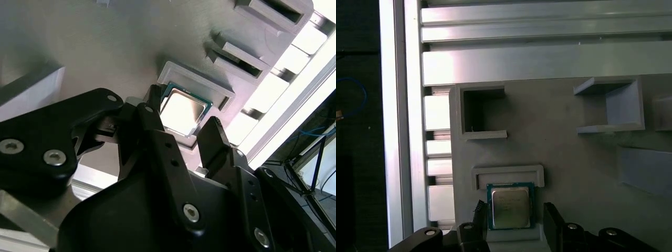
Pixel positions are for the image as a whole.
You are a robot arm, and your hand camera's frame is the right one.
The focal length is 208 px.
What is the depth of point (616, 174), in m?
0.178
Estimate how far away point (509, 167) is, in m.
0.168
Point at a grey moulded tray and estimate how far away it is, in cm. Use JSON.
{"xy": [567, 152], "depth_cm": 17.8}
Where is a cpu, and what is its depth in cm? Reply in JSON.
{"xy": [510, 207], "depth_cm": 16.2}
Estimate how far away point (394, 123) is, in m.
0.183
